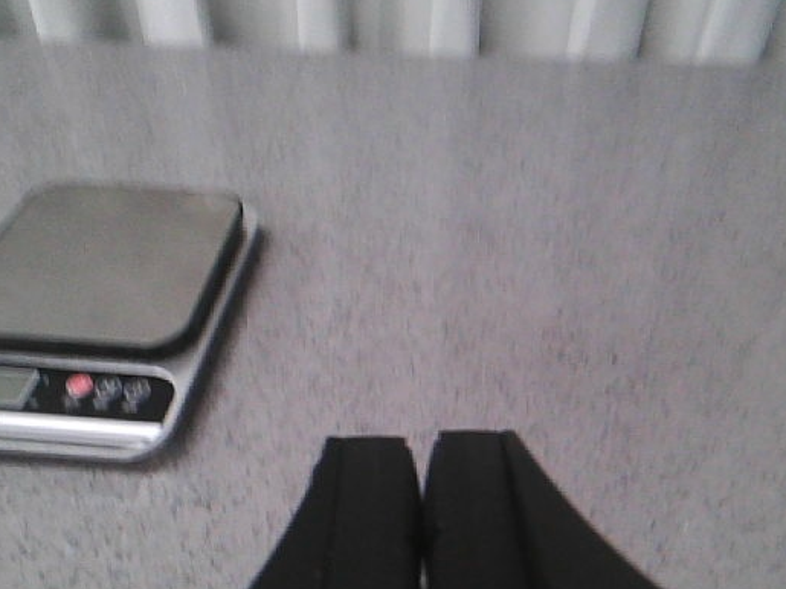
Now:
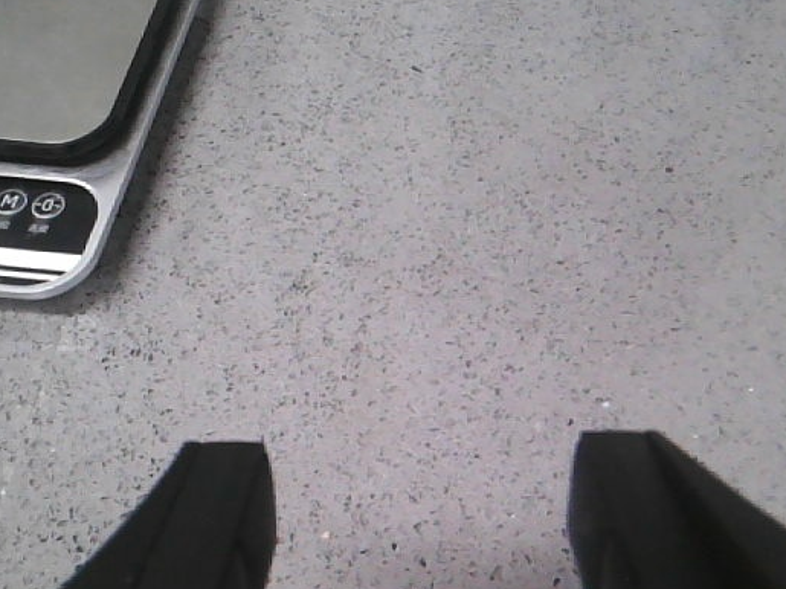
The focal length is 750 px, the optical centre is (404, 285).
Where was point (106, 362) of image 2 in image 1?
[174, 510]
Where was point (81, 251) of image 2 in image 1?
[161, 423]
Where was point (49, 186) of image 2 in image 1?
[138, 375]
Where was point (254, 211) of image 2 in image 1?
[290, 392]
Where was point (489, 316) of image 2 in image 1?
hidden
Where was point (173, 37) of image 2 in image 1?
[233, 266]
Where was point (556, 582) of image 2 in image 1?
out of view
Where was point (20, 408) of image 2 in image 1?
[106, 546]
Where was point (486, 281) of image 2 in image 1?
hidden
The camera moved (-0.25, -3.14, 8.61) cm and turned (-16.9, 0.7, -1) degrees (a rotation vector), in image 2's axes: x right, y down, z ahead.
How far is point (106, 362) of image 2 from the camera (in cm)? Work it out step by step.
In image 1: (174, 510)
Lens distortion: small
With the camera's turn undone = (174, 510) rotated by (16.9, -0.7, 1) degrees = (172, 279)
Disparity in y = 279 − 362 = -83 px
Pixels from centre = 279 − 285 = -6 px
Depth = (focal length × move down − pixels from centre × move ahead) / disparity = (750 × (-3.14) − (-6) × 8.61) / (-83) = (-2355 − (-51.66)) / (-83) = -2303.34 / (-83) = 27.8 cm
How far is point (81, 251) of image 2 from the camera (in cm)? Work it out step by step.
In image 1: (161, 423)
Lens distortion: small
With the camera's turn undone = (161, 423) rotated by (16.9, -0.7, 1) degrees = (153, 196)
Disparity in x = 153 − 81 = 72 px
Pixels from centre = 153 − 404 = -251 px
Depth = (focal length × move right − pixels from centre × move ahead) / disparity = (750 × (-0.25) − (-251) × 8.61) / 72 = (-187.5 − (-2161.11)) / 72 = 1973.61 / 72 = 27.4 cm
